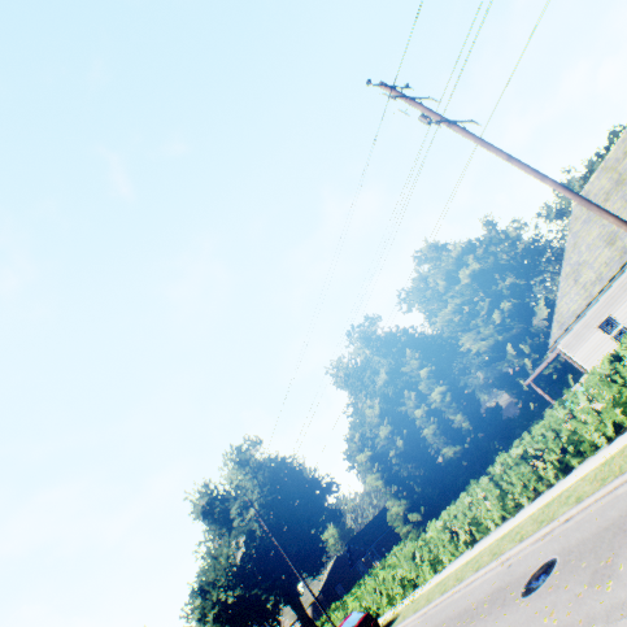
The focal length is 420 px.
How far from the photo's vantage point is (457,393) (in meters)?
49.1

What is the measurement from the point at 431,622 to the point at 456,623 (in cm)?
315

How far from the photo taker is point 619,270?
1780 cm

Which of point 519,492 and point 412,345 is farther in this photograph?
point 412,345

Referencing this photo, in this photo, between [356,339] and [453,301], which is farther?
[356,339]

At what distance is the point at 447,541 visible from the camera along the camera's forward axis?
61.4 feet

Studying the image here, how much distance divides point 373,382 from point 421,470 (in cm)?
2266

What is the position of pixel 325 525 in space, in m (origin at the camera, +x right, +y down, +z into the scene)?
(2.16, 31.61, 63.04)

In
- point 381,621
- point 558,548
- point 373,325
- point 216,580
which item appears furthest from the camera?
point 373,325

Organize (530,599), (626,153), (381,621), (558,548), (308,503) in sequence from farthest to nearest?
1. (308,503)
2. (381,621)
3. (626,153)
4. (558,548)
5. (530,599)

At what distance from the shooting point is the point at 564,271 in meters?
21.9

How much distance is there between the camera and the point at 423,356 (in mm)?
67250

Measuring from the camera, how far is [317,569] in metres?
46.6

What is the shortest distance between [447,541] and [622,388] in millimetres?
11552

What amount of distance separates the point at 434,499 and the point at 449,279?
88.0 feet

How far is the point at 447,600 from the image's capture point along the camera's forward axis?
1454 cm

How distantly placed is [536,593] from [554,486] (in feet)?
21.4

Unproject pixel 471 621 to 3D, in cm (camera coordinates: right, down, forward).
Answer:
(405, 775, 1036)

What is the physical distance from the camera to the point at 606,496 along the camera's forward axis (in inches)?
358

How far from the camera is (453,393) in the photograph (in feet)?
160

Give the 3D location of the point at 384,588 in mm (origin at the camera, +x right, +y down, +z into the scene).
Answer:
(4244, 15765, 23969)

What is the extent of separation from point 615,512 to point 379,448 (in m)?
56.8

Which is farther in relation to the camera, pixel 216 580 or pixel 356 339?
pixel 356 339
